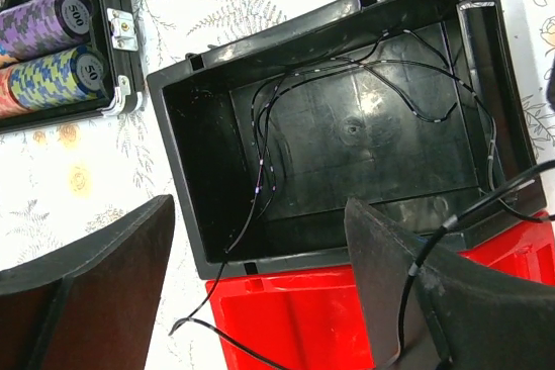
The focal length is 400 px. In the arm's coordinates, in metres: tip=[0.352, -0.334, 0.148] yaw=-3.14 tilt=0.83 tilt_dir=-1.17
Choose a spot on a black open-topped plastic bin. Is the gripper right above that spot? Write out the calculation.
Black open-topped plastic bin: pixel (346, 140)
Going straight down, the gripper lands at: (334, 164)
Gap right in the picture ≈ 0.007 m
Gap up in the picture ≈ 0.016 m
Picture right, in the arm's axes = (cos(yaw), sin(yaw)) = (cos(-3.14), sin(-3.14)) = (-1.000, -0.002)
Picture up, in the arm's axes = (-sin(yaw), cos(yaw)) = (0.002, -1.000)
Move = gap right × picture right + gap up × picture up = 0.007 × (-1.000, -0.002) + 0.016 × (0.002, -1.000) = (-0.007, -0.016) m
Target = tip + move = (0.352, -0.334) + (-0.007, -0.016) = (0.345, -0.350) m
Length of the move = √((-0.007)² + (-0.016)²) = 0.017 m
Lined up (within 0.02 m)? 0.017 < 0.02, so yes
